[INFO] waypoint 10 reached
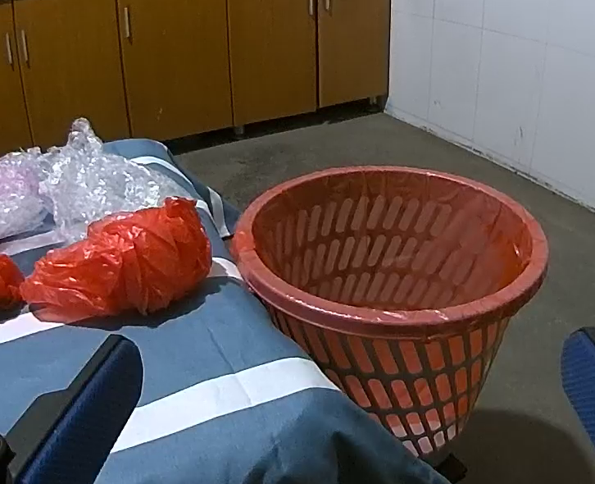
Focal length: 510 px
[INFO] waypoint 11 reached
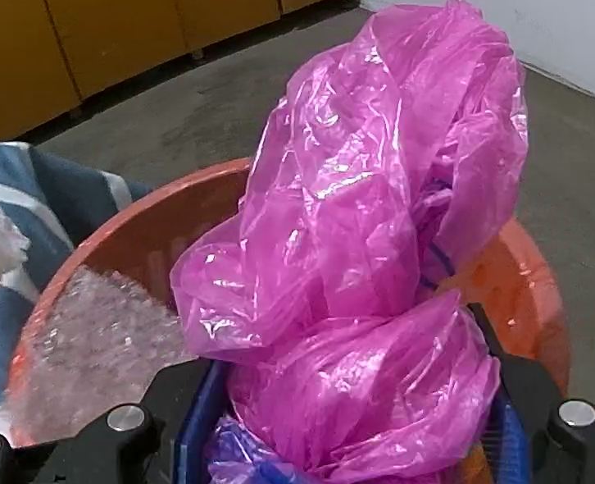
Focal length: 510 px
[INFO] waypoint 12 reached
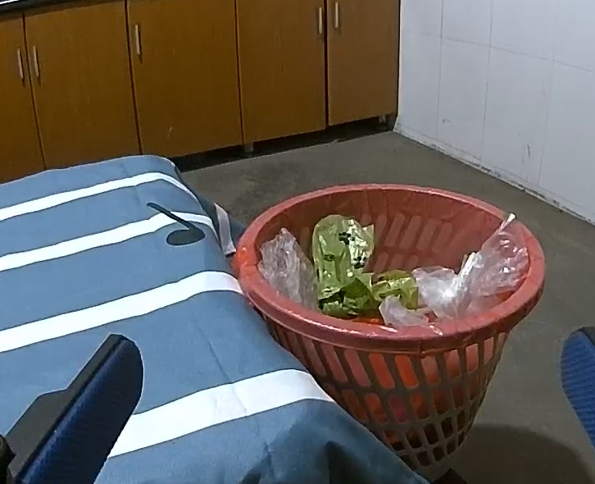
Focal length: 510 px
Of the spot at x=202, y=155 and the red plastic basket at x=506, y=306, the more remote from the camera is the spot at x=202, y=155.
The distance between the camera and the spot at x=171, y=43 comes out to 1672 mm.
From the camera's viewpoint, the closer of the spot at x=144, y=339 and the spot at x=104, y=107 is the spot at x=144, y=339.
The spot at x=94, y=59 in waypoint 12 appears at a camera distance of 1579 mm.
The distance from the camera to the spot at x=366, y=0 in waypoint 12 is 1892 mm.
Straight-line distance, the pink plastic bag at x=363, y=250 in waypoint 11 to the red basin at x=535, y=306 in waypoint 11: 153 mm.
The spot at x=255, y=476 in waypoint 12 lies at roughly 259 mm from the camera.
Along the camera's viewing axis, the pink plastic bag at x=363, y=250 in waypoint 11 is 86 mm out.
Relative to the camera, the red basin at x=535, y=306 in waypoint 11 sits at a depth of 205 mm.
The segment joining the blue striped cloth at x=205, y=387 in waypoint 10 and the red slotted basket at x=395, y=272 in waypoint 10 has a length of 353 mm.
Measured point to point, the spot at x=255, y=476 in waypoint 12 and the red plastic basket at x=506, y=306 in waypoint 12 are 220 mm apart.
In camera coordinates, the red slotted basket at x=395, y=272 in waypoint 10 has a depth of 592 mm.
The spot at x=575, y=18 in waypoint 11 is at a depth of 1061 mm.
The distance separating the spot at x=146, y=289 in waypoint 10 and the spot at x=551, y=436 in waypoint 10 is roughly 744 mm.
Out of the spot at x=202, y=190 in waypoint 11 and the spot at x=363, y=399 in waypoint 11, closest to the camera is the spot at x=363, y=399 in waypoint 11.
